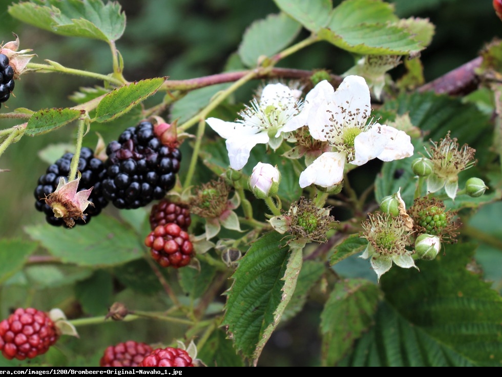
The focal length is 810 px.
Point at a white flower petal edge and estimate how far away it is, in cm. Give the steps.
Pixel: (381, 144)
Endpoints: (354, 147), (411, 142)
Apparent size = √((411 - 354)² + (147 - 142)²) = 57 px
Real size ≈ 1.4 cm
Depth = focal length · real size / apparent size = 810 · 1.4 / 57 = 19.9 cm
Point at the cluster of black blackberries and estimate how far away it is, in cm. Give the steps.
Pixel: (118, 173)
Endpoints: (37, 197), (181, 154)
Apparent size = √((181 - 37)² + (197 - 154)²) = 150 px
Real size ≈ 4.0 cm
Depth = focal length · real size / apparent size = 810 · 4.0 / 150 = 21.6 cm
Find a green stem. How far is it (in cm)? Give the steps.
Pixel: (74, 72)
Endpoints: (28, 64), (124, 82)
Apparent size = √((124 - 28)² + (82 - 64)²) = 98 px
Real size ≈ 2.5 cm
Depth = focal length · real size / apparent size = 810 · 2.5 / 98 = 20.7 cm
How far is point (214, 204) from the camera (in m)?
0.221
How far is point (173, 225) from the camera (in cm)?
21.9
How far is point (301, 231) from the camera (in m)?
0.202
